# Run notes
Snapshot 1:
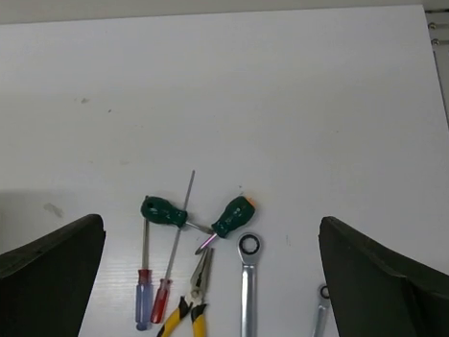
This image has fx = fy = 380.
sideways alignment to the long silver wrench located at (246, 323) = Right 0.03 meters
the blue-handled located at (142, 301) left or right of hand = Left
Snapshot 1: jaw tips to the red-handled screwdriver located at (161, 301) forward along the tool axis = 0.10 meters
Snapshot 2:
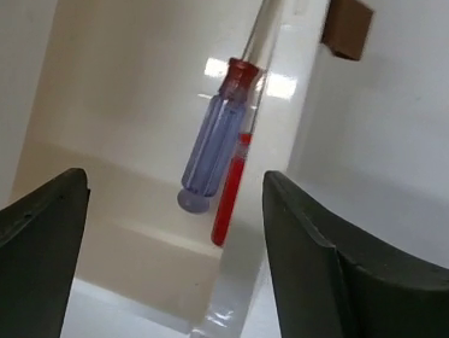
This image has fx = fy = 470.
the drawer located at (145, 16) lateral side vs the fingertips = Left
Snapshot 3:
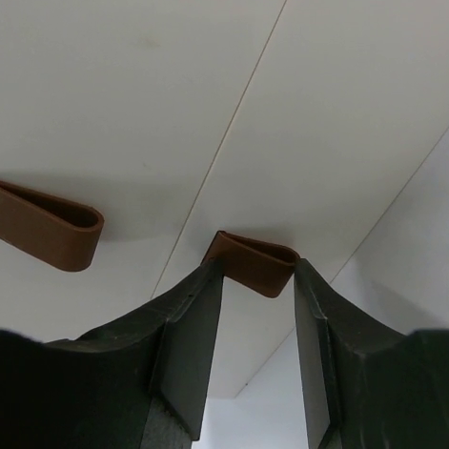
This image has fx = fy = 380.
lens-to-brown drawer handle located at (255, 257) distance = 0.15 meters
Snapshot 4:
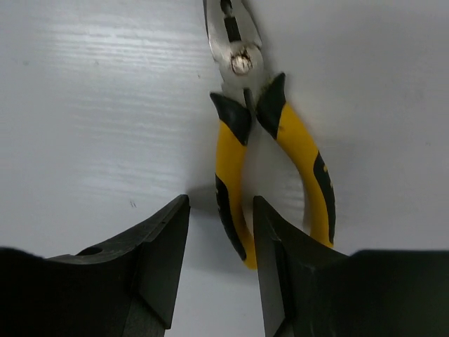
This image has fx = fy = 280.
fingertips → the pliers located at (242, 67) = 0.07 meters
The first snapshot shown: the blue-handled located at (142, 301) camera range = 0.47 meters
